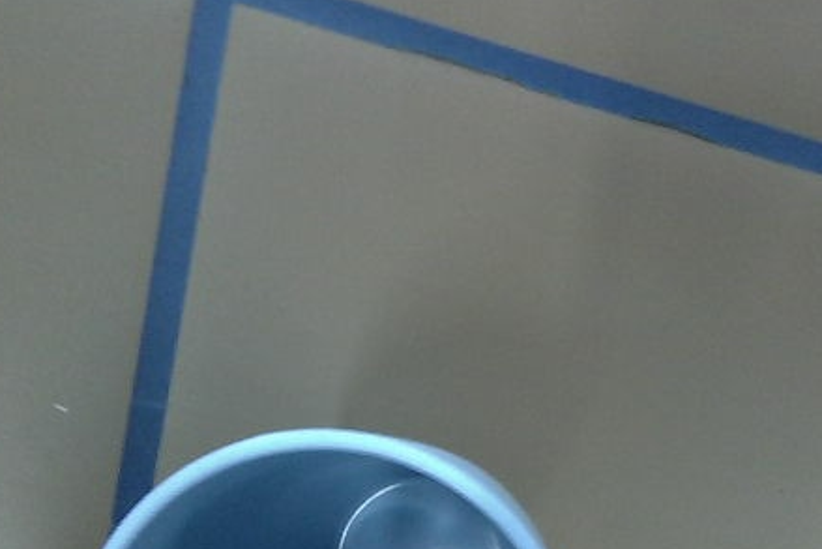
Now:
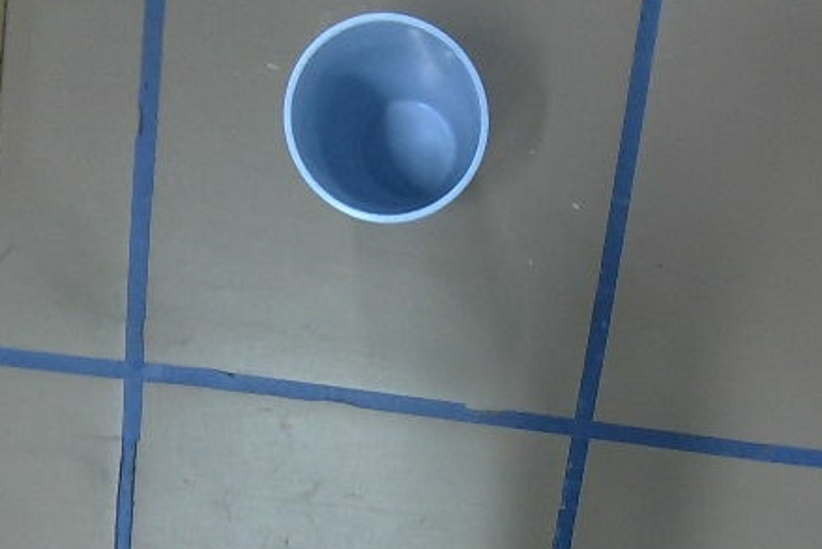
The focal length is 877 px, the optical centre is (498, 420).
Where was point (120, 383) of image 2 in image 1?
out of view
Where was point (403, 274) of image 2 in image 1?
out of view
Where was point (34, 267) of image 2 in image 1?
out of view
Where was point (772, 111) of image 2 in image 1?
[424, 276]
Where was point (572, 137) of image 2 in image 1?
[57, 290]
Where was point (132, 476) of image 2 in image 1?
out of view
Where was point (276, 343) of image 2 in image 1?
out of view
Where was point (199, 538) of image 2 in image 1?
out of view
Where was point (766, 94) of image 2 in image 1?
[415, 248]
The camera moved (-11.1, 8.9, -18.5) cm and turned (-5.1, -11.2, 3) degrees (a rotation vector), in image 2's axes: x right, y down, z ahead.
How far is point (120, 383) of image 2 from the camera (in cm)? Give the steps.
Match in image 1: out of view, so can't triangulate
Depth ≈ 46.1 cm
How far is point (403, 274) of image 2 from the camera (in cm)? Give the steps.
Match in image 1: out of view, so can't triangulate
Depth ≈ 45.2 cm
